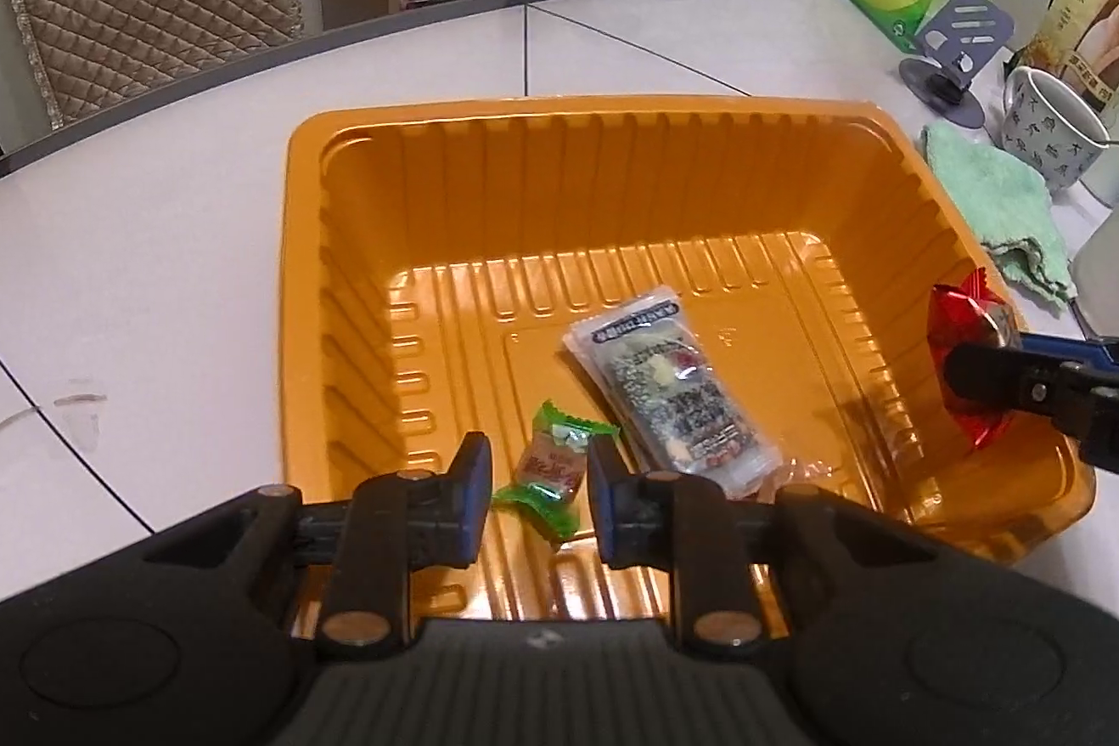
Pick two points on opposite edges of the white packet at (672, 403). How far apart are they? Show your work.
Real size ≈ 4.0 cm
Endpoints: (627, 433), (716, 374)
Size in the image = √((716 - 627)² + (433 - 374)²) = 107 px
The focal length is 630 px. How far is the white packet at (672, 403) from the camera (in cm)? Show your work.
Distance from the camera = focal length · real size / size in the image = 630 · 4.0 / 107 = 23.6 cm
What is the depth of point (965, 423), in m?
0.18
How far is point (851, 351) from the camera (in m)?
0.27
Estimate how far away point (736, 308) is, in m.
0.28
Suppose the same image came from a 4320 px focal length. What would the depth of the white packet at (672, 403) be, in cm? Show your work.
Distance from the camera = focal length · real size / size in the image = 4320 · 4.0 / 107 = 161.5 cm
